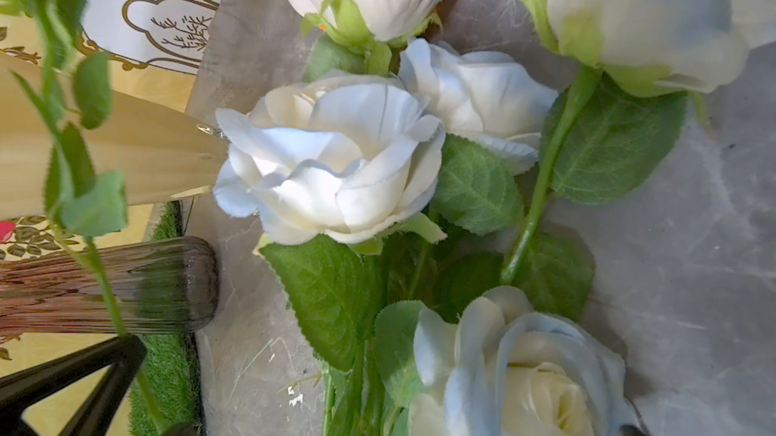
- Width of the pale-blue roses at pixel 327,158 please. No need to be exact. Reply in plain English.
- 8 centimetres wide.
